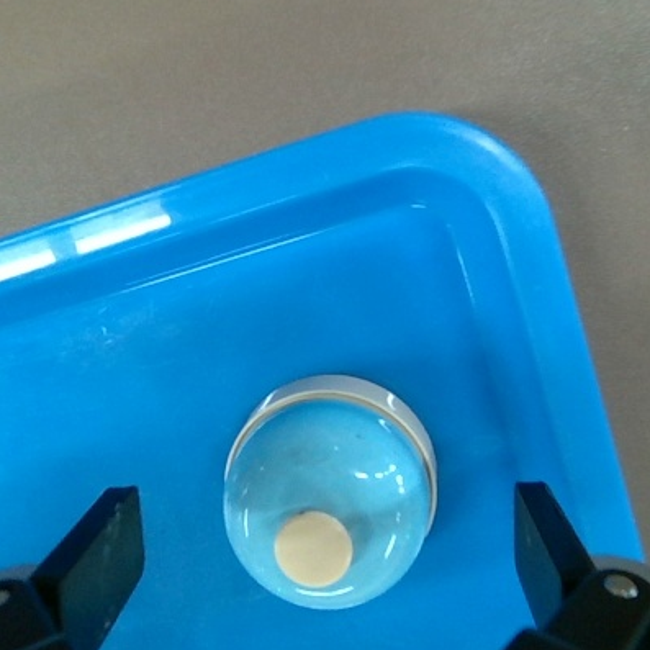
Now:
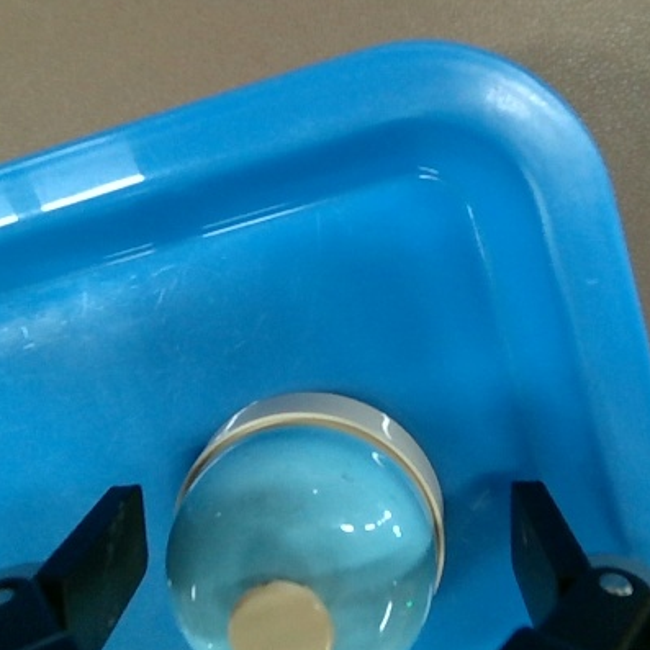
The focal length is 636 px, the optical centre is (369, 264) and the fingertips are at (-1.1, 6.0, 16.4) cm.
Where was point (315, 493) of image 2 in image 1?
[336, 449]
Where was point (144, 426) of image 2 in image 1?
[197, 403]
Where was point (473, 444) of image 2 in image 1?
[457, 410]
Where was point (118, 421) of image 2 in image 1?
[176, 399]
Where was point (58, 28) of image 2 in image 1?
[127, 92]
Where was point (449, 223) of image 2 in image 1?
[435, 243]
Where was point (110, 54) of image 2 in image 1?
[168, 112]
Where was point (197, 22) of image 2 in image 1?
[236, 87]
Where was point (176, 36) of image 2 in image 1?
[219, 98]
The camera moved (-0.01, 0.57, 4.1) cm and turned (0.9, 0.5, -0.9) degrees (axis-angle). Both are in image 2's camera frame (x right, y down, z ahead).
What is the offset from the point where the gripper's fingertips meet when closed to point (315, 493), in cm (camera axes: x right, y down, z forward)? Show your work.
Match in image 1: (336, 449)
Lens distortion: small
Corrected for the turn = (336, 449) rotated by (-0.9, -0.5, 0.9) degrees = (327, 459)
Disparity in y = 459 - 493 = -34 px
Pixels from centre = 459 - 264 = 195 px
Depth = (focal length * move down - pixels from centre * move ahead) / disparity = (636 * 0.57 - 195 * 4.1) / (-34) = (362.52 - 799.5) / (-34) = -436.98 / (-34) = 12.9 cm
Right of the camera = (x - centre x) * depth / focal length = (315 - 369) * 12.9 / 636 = -1.1 cm
Down from the camera = (y - centre y) * depth / focal length = (493 - 264) * 12.9 / 636 = 4.6 cm
Offset = (right, down, depth) - fingertips = (-1.1, 4.6, 12.9) - (-1.1, 6.0, 16.4) = (0.0, -1.4, -3.5) cm
If I closed now, would that point be between the fingertips? maybe
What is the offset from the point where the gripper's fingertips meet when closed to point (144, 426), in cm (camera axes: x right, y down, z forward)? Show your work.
Match in image 1: (197, 403)
Lens distortion: small
Corrected for the turn = (197, 403) rotated by (-0.9, -0.5, 0.9) degrees = (188, 411)
Disparity in x = 188 - 144 = 44 px
Pixels from centre = 188 - 369 = -181 px
Depth = (focal length * move right - pixels from centre * move ahead) / disparity = (636 * (-0.01) - (-181) * 4.1) / 44 = (-6.36 - (-742.1)) / 44 = 735.74 / 44 = 16.7 cm
Right of the camera = (x - centre x) * depth / focal length = (144 - 369) * 16.7 / 636 = -5.9 cm
Down from the camera = (y - centre y) * depth / focal length = (426 - 264) * 16.7 / 636 = 4.3 cm
Offset = (right, down, depth) - fingertips = (-5.9, 4.3, 16.7) - (-1.1, 6.0, 16.4) = (-4.8, -1.7, 0.3) cm
If I closed now, would that point be between the fingertips? maybe
